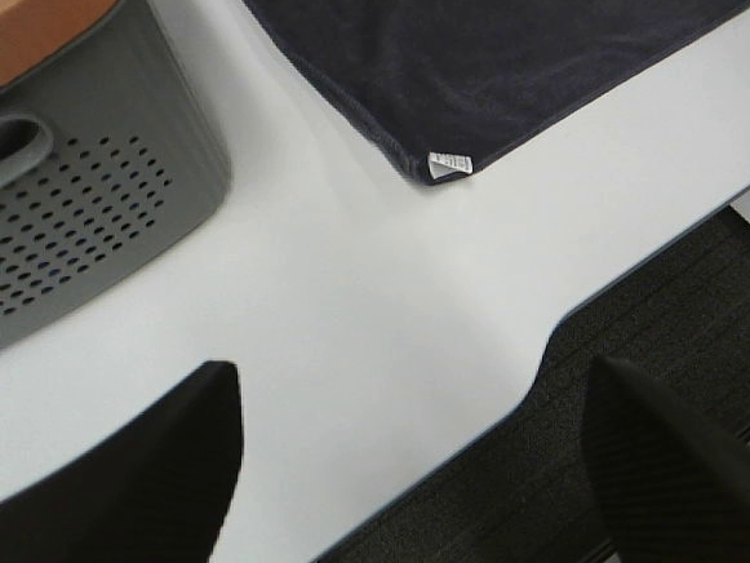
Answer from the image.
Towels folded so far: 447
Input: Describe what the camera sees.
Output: A white tabletop holds a grey basket with small holes in its side and a dark folded cloth with a little label at its corner. Something orange-brown shows at the top of the basket. Two dark gripper fingers reach in from the bottom of the view, and a dark floor is visible past the table's edge.
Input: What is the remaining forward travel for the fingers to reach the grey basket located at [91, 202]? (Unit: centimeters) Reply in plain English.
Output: The approach-axis offset between the TCP and the grey basket located at [91, 202] is 19.8 centimeters.
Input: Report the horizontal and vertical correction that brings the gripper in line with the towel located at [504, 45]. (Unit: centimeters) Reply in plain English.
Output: The lateral and vertical move bringing the gripper in line with the towel located at [504, 45] is 7.0 centimeters to the right and 3.9 centimeters up.
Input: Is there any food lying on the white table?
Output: No, there is no food on the table.
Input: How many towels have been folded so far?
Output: 447 towels
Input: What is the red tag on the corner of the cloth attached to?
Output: The tag is white, and it's on the dark cloth.
